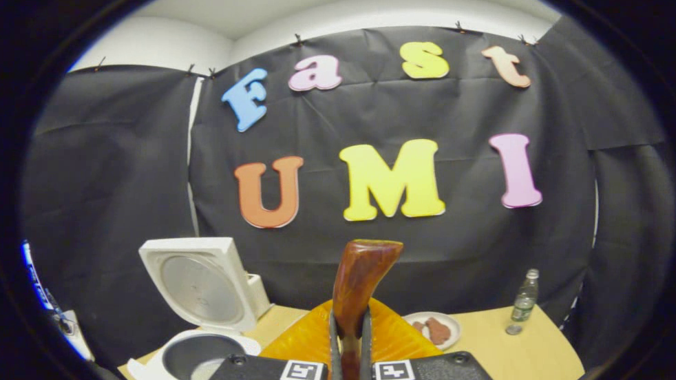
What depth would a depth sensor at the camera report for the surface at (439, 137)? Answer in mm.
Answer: Around 718 millimetres.
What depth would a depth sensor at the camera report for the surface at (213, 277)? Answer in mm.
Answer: Around 310 millimetres.
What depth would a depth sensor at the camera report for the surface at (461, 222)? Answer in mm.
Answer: Around 662 millimetres.
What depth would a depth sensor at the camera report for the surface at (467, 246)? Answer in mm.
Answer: Around 646 millimetres.
